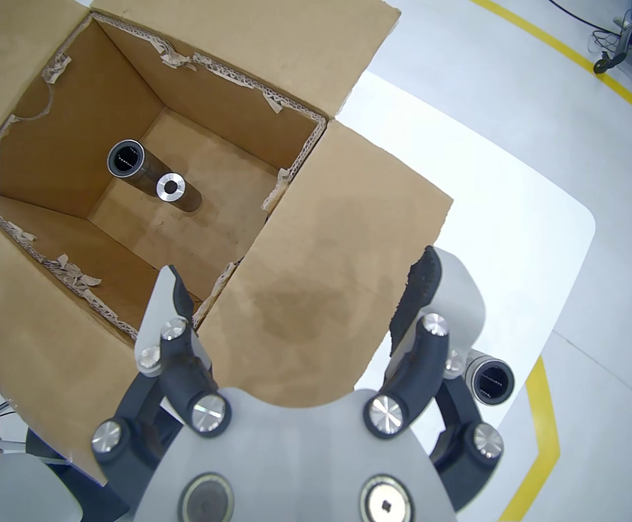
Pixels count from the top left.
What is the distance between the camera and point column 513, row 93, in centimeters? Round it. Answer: About 103 centimeters from the camera.
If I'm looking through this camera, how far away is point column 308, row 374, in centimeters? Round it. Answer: Around 17 centimeters.
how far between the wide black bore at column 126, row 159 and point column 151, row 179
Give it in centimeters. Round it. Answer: Approximately 4 centimeters.
